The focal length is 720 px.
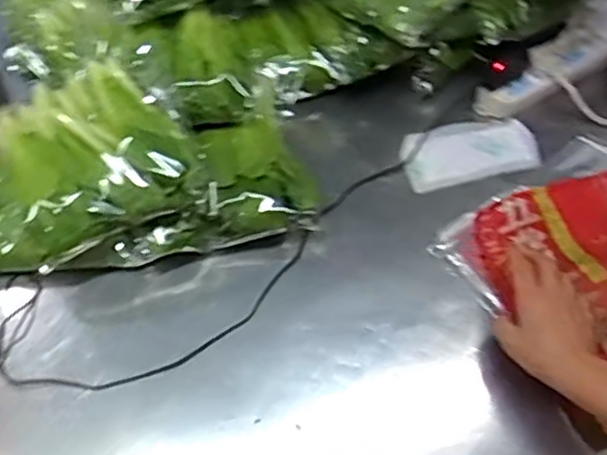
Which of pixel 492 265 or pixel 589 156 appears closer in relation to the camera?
pixel 492 265

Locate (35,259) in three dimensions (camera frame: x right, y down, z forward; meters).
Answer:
(-0.261, 0.031, 0.690)

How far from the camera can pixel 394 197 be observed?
0.800 m

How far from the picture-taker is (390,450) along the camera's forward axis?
0.657 meters

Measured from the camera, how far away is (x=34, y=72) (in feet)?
2.708

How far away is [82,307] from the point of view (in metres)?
0.749

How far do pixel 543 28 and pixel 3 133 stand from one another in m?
0.623

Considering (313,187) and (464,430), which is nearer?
(464,430)

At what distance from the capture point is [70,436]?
26.00 inches

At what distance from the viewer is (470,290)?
72.9 cm

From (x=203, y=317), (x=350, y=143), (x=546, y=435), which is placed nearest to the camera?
(x=546, y=435)

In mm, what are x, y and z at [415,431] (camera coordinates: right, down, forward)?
(103, 189, 660)

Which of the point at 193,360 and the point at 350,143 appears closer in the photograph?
the point at 193,360

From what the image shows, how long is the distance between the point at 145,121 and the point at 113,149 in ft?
0.138

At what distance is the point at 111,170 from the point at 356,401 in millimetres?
319

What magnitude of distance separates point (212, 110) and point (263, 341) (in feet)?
0.801

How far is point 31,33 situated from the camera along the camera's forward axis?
84.0 cm

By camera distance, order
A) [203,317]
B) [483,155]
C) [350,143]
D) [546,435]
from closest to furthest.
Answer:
[546,435]
[203,317]
[483,155]
[350,143]

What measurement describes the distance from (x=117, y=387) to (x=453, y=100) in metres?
0.506

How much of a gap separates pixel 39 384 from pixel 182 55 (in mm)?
362

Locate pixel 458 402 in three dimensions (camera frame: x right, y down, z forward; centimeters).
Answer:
(14.5, 16.4, 66.9)

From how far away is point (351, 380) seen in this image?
68.4 cm

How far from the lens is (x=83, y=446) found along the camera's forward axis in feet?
2.159
